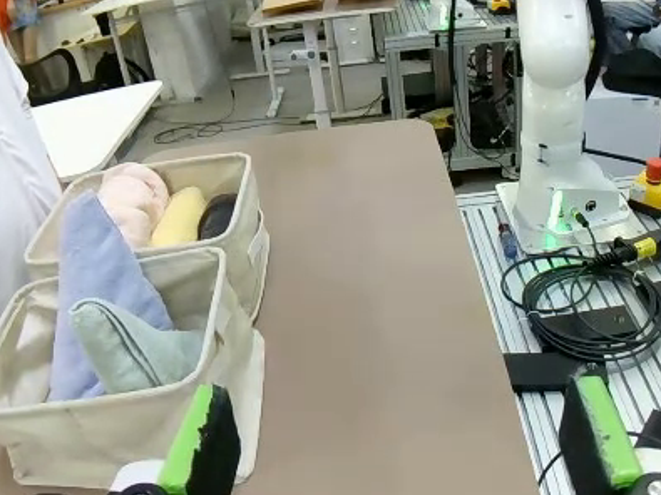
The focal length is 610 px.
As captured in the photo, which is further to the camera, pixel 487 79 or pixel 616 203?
pixel 487 79

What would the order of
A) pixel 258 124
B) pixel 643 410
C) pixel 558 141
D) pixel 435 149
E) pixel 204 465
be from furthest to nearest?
pixel 258 124
pixel 435 149
pixel 558 141
pixel 643 410
pixel 204 465

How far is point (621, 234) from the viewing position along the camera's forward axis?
0.98 m

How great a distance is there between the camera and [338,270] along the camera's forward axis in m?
0.81

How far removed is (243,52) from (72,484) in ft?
17.58

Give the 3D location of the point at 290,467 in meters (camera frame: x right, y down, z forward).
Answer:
(-0.042, 0.215, 0.566)

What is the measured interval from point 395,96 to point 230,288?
2144 mm

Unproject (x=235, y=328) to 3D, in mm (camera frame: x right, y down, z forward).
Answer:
(-103, 87, 640)

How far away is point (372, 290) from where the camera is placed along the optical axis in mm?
772

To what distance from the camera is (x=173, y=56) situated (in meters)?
4.35

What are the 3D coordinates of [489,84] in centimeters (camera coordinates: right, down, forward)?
(78.2, -81.1, 286.1)

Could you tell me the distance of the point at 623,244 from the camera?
0.93 m

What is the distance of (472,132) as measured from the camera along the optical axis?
2810 millimetres

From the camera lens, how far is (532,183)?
101.2 centimetres

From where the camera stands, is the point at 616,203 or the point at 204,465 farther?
the point at 616,203

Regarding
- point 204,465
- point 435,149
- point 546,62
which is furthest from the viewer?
point 435,149

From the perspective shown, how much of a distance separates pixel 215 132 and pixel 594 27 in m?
3.50

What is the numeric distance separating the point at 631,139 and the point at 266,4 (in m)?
1.62

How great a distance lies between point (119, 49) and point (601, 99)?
3.15 meters

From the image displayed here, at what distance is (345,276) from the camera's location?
801mm

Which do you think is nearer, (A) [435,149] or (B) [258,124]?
(A) [435,149]

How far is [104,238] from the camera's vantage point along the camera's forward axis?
0.60 metres

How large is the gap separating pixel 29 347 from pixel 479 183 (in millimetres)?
2367
